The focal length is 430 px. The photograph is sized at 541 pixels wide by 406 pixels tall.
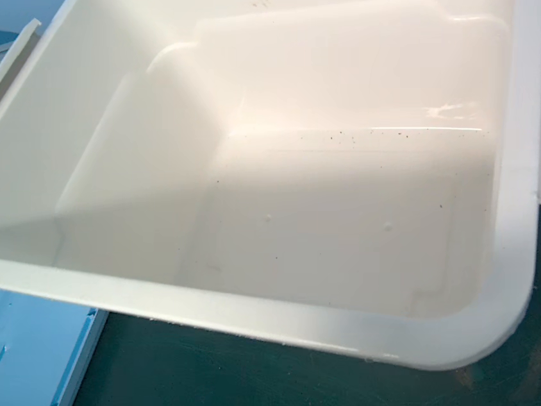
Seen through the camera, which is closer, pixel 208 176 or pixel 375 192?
pixel 375 192

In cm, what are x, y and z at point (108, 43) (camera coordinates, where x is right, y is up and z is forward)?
(-11.7, 11.4, 36.8)

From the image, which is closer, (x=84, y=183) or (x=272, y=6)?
(x=272, y=6)

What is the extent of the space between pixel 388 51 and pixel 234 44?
12.7 centimetres

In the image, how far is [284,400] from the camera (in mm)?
320

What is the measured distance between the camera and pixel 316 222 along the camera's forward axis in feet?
1.22

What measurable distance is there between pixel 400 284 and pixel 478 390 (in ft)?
0.28

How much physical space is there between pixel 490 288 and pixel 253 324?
84mm

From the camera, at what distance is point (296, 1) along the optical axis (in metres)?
0.31

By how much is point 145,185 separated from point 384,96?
0.21 m

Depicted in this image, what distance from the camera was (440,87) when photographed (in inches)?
12.57

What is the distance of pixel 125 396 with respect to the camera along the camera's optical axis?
0.39 meters

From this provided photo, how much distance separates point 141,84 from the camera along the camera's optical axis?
1.281ft

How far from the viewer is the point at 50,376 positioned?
1.414ft

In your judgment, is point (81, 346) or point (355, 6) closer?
point (355, 6)

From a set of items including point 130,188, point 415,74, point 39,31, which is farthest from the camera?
point 130,188

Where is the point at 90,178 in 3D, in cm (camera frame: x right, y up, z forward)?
(-12.6, 1.6, 35.5)

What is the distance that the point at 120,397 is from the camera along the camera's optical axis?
39.2 cm

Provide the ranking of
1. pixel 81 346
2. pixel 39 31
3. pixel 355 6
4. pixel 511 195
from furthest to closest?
pixel 81 346, pixel 39 31, pixel 355 6, pixel 511 195

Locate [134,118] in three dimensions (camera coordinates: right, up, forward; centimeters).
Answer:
(-10.4, 6.4, 38.5)

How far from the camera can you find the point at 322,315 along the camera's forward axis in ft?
0.49

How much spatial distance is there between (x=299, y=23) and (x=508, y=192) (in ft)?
0.76

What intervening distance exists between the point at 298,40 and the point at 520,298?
0.876ft
